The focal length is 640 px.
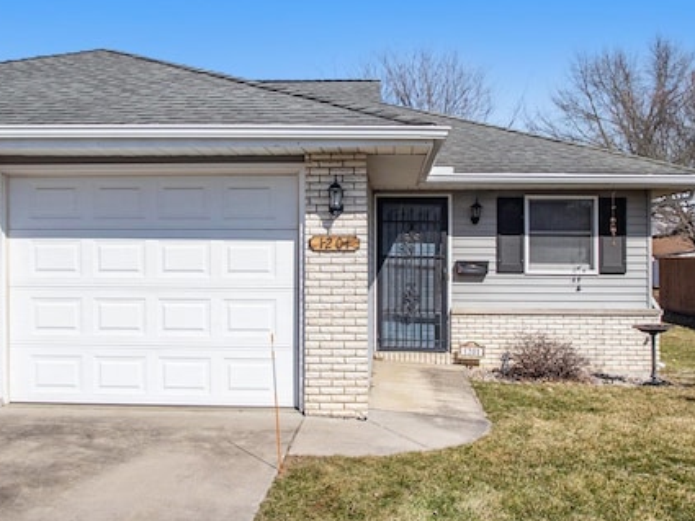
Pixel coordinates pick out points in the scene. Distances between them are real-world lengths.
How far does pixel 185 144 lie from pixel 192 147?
7 centimetres

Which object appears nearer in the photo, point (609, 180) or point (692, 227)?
point (609, 180)

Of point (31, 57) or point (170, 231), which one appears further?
point (31, 57)

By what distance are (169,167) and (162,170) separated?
10cm

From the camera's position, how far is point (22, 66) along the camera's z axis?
7687 mm

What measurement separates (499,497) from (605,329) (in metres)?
5.93

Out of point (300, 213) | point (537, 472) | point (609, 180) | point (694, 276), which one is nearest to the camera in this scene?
point (537, 472)

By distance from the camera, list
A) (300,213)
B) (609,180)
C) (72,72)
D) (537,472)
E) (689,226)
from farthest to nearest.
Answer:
(689,226)
(609,180)
(72,72)
(300,213)
(537,472)

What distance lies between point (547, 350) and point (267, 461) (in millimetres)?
5399

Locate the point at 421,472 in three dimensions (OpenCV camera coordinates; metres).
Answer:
(0.54, 1.56, 4.78)

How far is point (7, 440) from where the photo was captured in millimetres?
5320

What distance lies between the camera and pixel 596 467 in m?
5.00

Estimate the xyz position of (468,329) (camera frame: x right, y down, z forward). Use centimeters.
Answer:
(182, 102, 966)

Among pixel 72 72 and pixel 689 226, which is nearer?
pixel 72 72

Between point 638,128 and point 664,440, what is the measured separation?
22.8m

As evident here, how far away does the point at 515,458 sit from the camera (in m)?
5.19

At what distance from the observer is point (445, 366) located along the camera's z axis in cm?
952

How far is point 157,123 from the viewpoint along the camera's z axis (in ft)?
18.6

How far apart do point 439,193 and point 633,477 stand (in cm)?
555

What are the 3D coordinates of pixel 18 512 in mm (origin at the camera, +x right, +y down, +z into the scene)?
(-1990, 1520, 3916)

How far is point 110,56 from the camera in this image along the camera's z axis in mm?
8032

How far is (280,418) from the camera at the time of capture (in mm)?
6012

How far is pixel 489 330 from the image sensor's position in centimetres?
965
